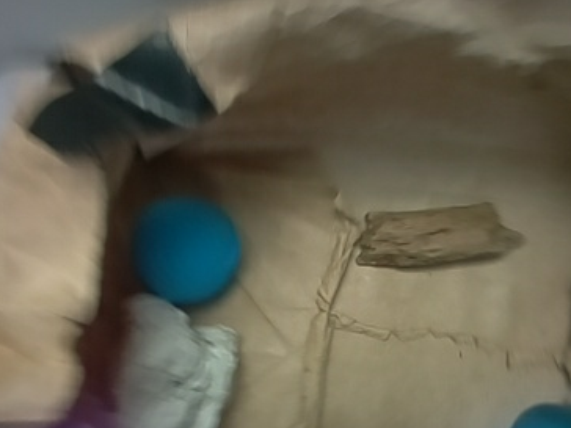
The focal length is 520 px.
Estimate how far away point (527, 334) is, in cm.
21.0
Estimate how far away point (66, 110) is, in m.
0.113
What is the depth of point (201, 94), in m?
0.116
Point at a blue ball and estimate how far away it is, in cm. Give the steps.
Position in the image: (185, 235)
Edge pixels: (188, 198), (188, 304)
Size in the image = 304 - 198 = 106 px
True size ~ 4.0 cm
Distance from the camera = focal length * true size / size in the image = 520 * 4.0 / 106 = 19.6 cm
